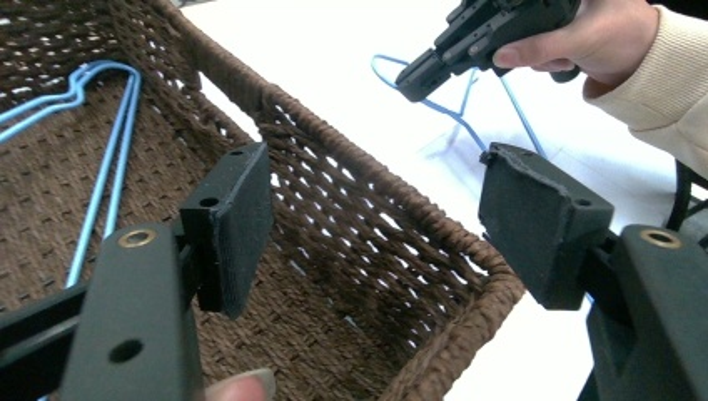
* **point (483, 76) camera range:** 0.454 meters
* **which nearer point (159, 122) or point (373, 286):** point (373, 286)
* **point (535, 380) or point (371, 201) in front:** point (371, 201)
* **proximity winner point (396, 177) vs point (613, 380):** point (613, 380)
